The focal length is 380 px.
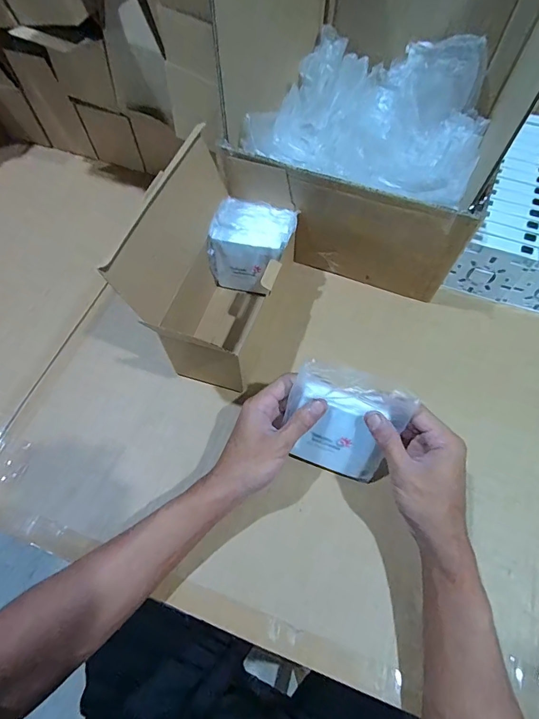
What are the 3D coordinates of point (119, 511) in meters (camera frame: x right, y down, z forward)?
(-0.159, 0.161, 0.401)

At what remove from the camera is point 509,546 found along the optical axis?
38.9cm

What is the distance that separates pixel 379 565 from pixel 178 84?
589 millimetres

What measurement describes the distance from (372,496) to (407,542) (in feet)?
0.17

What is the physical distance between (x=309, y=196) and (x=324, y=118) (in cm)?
18.4

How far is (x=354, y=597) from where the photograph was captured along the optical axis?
36.7 cm

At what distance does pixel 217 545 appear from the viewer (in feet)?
1.26

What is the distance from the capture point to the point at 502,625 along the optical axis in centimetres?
36.2

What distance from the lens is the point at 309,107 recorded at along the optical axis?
52.7 centimetres

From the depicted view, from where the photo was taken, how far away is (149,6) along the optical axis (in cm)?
40.1

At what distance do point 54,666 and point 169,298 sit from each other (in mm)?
333

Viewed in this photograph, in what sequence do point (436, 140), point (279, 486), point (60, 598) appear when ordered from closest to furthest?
point (60, 598) → point (279, 486) → point (436, 140)

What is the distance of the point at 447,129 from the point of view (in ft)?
1.81

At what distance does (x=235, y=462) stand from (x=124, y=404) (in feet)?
0.62

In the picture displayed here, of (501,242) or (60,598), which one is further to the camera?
(501,242)

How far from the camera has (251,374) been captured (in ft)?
1.55

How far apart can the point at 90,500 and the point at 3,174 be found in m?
0.59

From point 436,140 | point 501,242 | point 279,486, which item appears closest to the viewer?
point 279,486

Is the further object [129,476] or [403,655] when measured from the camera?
[129,476]

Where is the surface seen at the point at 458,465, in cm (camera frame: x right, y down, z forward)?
(16.4, 9.2, 32.9)

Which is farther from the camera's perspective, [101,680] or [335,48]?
[335,48]

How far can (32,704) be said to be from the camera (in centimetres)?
30.5

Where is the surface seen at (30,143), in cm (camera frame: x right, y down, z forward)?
(-43.3, -39.1, 68.7)
